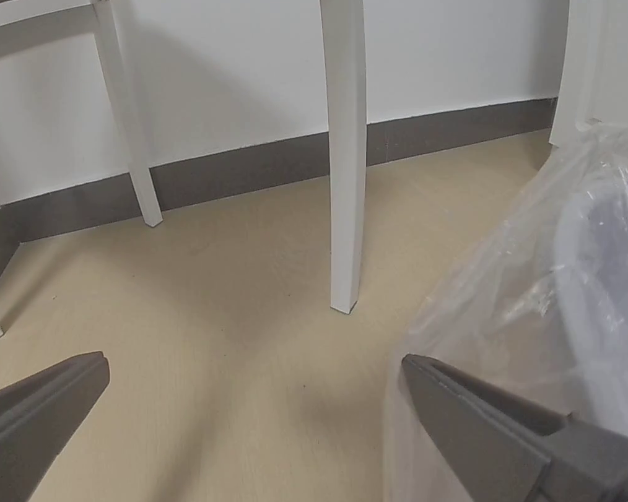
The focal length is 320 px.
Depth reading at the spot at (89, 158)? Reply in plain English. The spot at (89, 158) has a depth from the camera of 453 mm.
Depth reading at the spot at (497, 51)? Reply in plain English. The spot at (497, 51) has a depth from the camera of 609 mm.
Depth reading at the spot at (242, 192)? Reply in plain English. The spot at (242, 192) has a depth from the camera of 599 mm.
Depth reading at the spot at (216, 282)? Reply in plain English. The spot at (216, 282) has a depth from the camera of 430 mm.
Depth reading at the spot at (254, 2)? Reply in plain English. The spot at (254, 2) has a depth from the camera of 405 mm.
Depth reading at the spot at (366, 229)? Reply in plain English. The spot at (366, 229) has a depth from the camera of 512 mm.
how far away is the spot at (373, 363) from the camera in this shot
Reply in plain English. The depth at the spot at (373, 363) is 339 mm.
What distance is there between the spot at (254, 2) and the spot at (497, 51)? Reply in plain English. The distance of the spot at (254, 2) from the spot at (497, 51) is about 559 mm.
